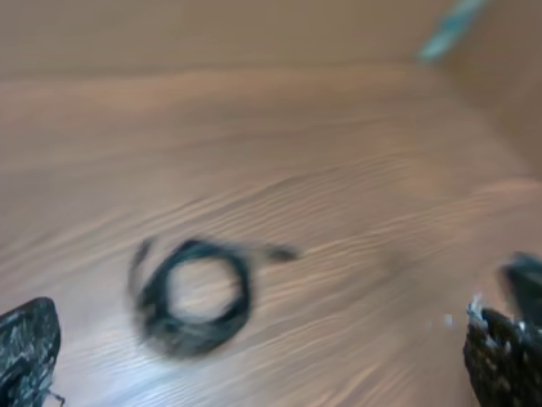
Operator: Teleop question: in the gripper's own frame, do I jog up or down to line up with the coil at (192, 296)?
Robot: down
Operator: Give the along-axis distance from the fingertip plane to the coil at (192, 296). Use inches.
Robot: 11.9
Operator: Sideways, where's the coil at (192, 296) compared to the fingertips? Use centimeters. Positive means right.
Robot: -8.7
